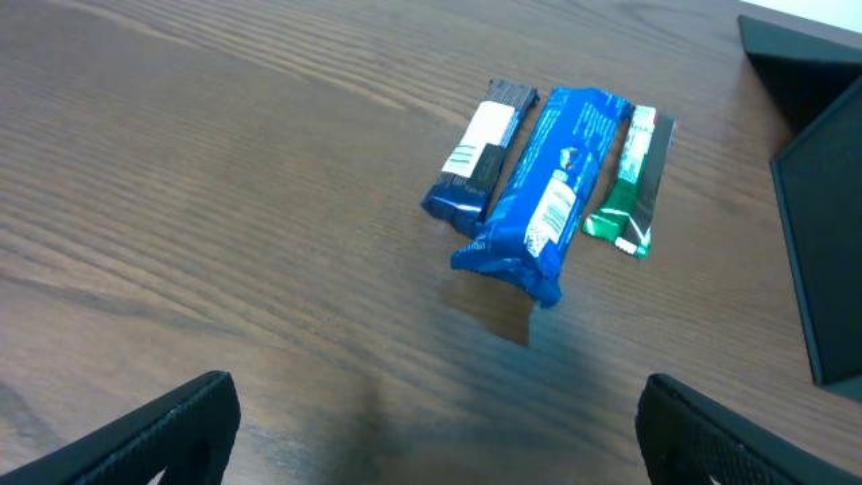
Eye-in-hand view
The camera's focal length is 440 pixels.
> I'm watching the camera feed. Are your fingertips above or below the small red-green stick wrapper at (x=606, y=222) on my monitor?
In the 2D image, the fingertips are below the small red-green stick wrapper at (x=606, y=222).
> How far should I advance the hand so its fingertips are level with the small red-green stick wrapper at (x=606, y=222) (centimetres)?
16 centimetres along the approach axis.
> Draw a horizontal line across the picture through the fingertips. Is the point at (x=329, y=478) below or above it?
In the picture, the point at (x=329, y=478) is below the fingertips.
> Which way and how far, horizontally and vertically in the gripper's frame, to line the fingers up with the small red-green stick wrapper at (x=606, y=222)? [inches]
It's 4 inches right and 1 inch down in the gripper's frame.
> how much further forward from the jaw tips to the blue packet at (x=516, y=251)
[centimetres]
The blue packet at (x=516, y=251): 11 centimetres.
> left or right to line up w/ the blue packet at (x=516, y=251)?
Right for the blue packet at (x=516, y=251).
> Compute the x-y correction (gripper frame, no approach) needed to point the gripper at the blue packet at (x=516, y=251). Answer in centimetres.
The sideways and vertical offset from the gripper's axis to the blue packet at (x=516, y=251) is 4 centimetres right and 2 centimetres down.
